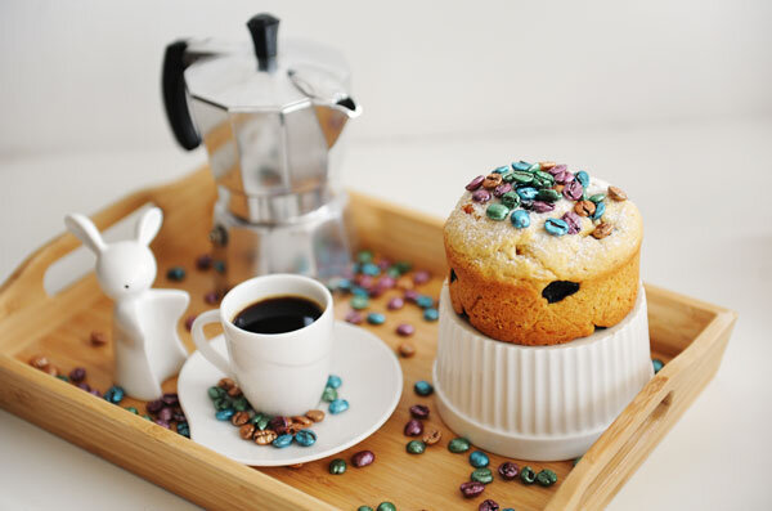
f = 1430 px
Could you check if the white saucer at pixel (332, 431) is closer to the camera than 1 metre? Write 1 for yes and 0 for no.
1
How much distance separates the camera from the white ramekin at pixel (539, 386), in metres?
Measured from the camera, the white ramekin at pixel (539, 386) is 0.752 metres away.
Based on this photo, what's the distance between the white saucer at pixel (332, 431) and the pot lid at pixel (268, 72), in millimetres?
The direct distance between the white saucer at pixel (332, 431) and the pot lid at pixel (268, 72) works out to 228 millimetres.
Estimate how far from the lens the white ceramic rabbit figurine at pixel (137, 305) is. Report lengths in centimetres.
Seen from the camera, the white ceramic rabbit figurine at pixel (137, 305) lies at a depth of 80.6 centimetres.
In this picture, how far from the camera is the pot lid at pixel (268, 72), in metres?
The pot lid at pixel (268, 72) appears at a camera distance of 0.866 metres.
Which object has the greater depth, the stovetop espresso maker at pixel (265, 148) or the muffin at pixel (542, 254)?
For the stovetop espresso maker at pixel (265, 148) versus the muffin at pixel (542, 254), the deeper object is the stovetop espresso maker.
